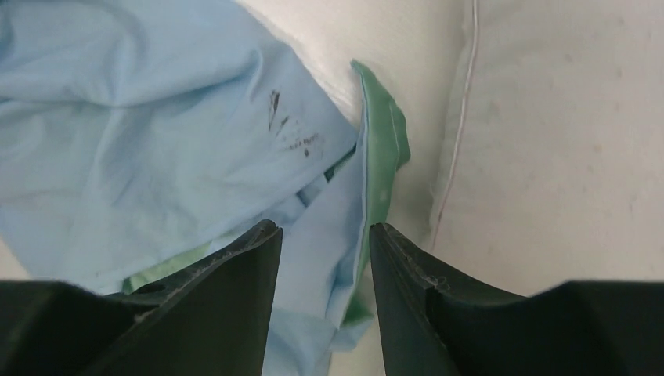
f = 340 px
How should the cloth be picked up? Pinch a raised fold gently
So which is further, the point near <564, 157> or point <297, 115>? Point <297, 115> is farther.
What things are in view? Blue and green cloth, whitish padded item, pale surface, dark gripper fingers
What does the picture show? Two dark gripper fingers are over a crumpled light blue and green cloth with dark marks, lying on a pale surface beside a whitish padded item with a seam.
